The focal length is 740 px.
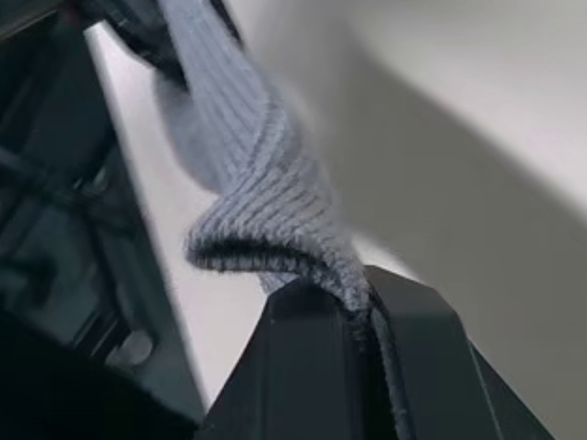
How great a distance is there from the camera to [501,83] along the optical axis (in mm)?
217

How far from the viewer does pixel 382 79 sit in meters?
0.257

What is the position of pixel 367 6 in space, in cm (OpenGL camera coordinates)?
(2.8, 8.2, -28.2)

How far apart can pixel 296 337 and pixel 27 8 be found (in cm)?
19.3

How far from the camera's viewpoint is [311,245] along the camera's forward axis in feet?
0.281

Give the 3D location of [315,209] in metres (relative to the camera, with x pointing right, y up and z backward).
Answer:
(0.003, 0.001, -0.092)

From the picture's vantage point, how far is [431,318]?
7.4 cm

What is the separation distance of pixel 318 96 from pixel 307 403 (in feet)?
0.742

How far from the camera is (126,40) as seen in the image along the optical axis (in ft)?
0.763

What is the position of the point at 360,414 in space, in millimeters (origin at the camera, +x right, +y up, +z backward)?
(6, -17, -65)

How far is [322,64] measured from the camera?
0.288 metres

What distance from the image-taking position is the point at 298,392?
0.215 feet

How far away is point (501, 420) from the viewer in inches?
2.59

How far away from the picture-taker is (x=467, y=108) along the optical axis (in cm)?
22.2
